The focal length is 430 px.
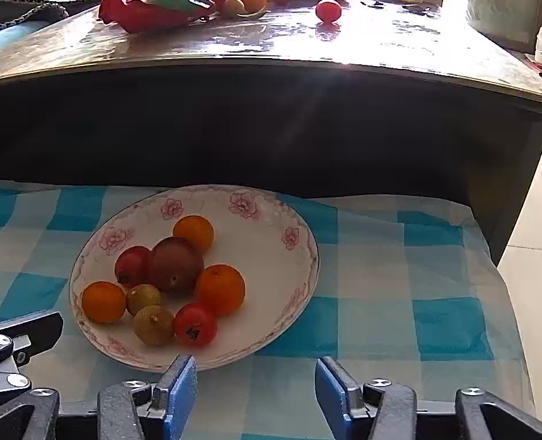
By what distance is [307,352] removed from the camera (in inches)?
10.39

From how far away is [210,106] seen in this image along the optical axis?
0.337 meters

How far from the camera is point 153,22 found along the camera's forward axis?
368mm

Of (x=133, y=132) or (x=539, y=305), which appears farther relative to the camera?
(x=539, y=305)

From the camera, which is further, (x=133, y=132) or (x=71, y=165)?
(x=71, y=165)

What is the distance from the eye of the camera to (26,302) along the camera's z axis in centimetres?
30.2

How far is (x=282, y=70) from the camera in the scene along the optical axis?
30.6cm

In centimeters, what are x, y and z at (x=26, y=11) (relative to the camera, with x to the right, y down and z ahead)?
(-44.2, -39.8, 62.6)

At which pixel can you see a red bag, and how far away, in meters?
(154, 3), 0.354 meters

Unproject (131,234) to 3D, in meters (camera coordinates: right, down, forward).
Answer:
(-0.113, 0.011, 0.334)

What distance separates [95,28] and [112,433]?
520 mm

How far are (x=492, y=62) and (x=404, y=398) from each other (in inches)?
13.90

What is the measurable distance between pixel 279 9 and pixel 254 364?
0.432 meters

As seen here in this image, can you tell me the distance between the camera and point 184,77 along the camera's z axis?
0.319 meters

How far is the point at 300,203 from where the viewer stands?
358mm

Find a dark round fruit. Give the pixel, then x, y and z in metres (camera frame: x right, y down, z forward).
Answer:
[175,265], at (-0.064, 0.030, 0.280)

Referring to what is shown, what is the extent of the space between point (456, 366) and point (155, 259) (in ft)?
0.703

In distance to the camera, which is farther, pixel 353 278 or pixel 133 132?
pixel 133 132

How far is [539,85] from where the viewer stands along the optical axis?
0.959 ft
